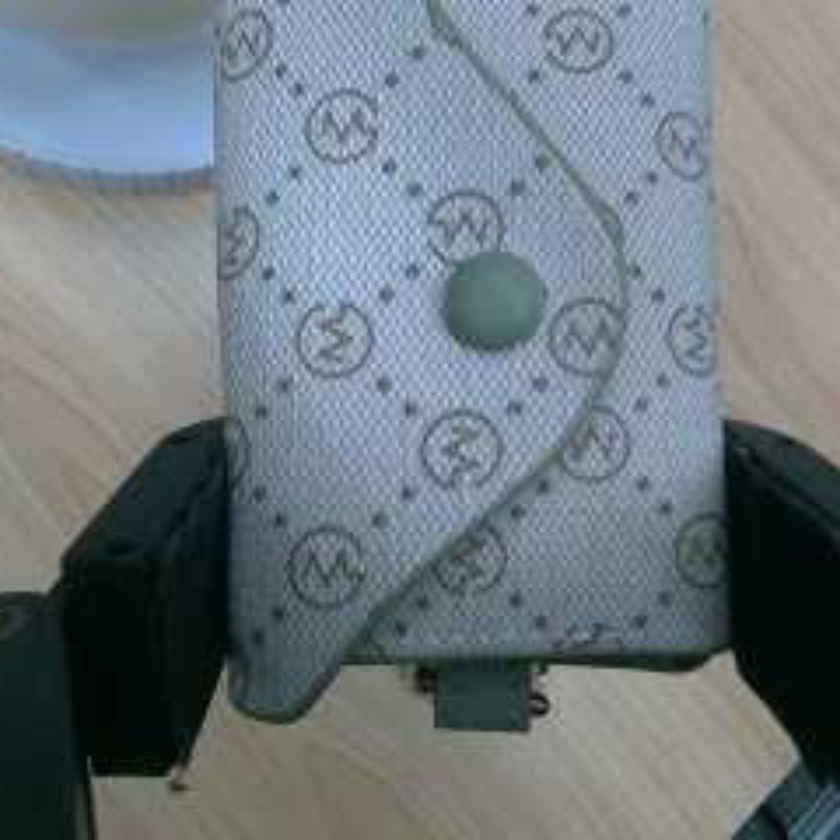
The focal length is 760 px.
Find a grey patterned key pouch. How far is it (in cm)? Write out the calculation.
Location: (467, 313)
Endpoints: (228, 367), (714, 355)
Size in the image = √((714 - 228)² + (367 - 355)²) = 486 px
True size ≈ 4.9 cm
Depth = focal length · true size / size in the image = 760 · 4.9 / 486 = 7.7 cm
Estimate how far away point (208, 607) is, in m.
0.073
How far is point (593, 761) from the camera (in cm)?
24.0
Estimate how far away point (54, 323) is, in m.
0.217
